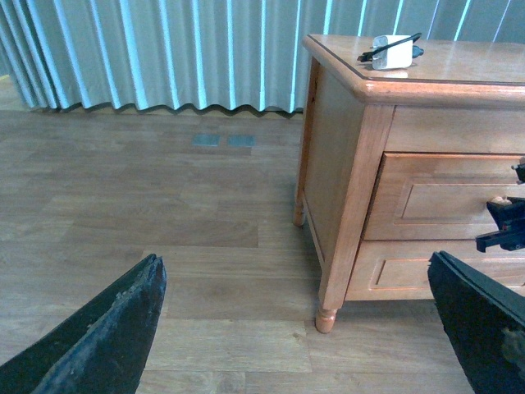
required lateral move for the white charger near (391, 52) - right
Wrist image vertical direction from the tool axis for the white charger near (391, 52) - up
remaining stroke from the gripper tips to the white charger near (391, 52) - 13.7 inches
